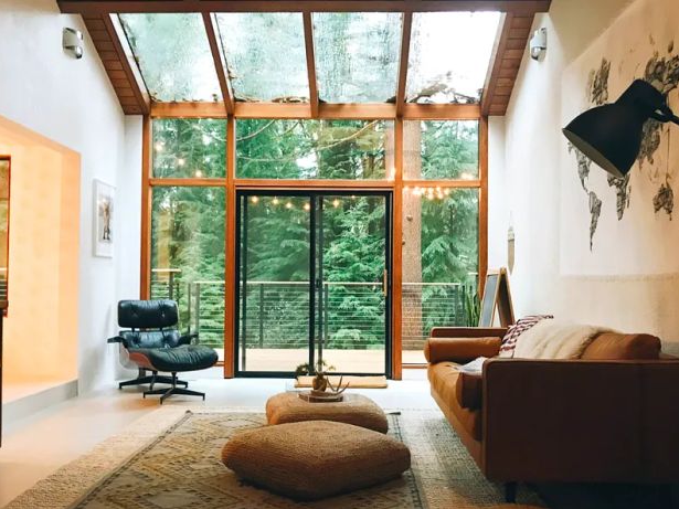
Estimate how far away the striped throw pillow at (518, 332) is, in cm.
503.9
